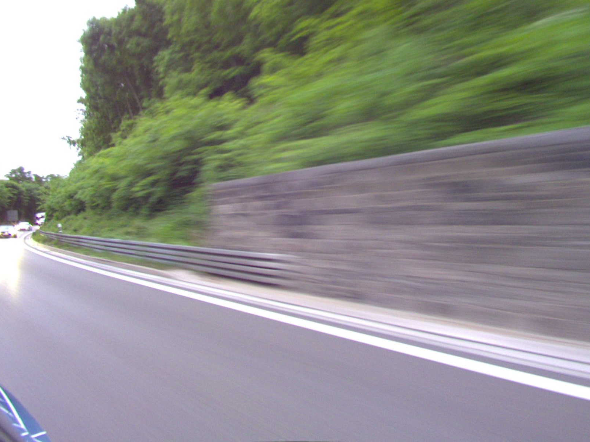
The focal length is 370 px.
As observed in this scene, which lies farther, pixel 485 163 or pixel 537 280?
pixel 485 163

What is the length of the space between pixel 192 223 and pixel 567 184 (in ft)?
43.3

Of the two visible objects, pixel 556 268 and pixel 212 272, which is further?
pixel 212 272

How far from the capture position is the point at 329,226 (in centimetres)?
716

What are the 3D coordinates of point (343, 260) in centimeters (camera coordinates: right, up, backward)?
(90, -72, -684)

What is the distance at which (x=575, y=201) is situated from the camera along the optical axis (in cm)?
451

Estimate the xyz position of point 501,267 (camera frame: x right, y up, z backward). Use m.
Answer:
(2.83, -0.62, -5.01)

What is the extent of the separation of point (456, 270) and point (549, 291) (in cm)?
117

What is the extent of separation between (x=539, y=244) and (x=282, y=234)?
4822 millimetres

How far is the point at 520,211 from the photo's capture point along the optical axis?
4.92 m

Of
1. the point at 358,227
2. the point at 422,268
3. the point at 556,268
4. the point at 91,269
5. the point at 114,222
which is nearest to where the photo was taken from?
the point at 556,268

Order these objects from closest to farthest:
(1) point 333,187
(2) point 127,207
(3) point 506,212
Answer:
1. (3) point 506,212
2. (1) point 333,187
3. (2) point 127,207

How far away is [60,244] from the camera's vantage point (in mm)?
23783

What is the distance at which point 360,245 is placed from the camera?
6622 millimetres

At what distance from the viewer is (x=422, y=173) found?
5838mm

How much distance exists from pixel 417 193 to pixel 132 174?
18.8 meters

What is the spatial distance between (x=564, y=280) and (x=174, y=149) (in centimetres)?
1461

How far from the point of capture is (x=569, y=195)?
4.52m

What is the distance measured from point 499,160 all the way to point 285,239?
4.42 meters

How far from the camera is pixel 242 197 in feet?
30.5

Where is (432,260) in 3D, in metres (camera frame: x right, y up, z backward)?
(2.12, -0.59, -5.65)

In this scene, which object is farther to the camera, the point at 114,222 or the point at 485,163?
the point at 114,222

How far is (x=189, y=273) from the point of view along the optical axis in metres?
10.6
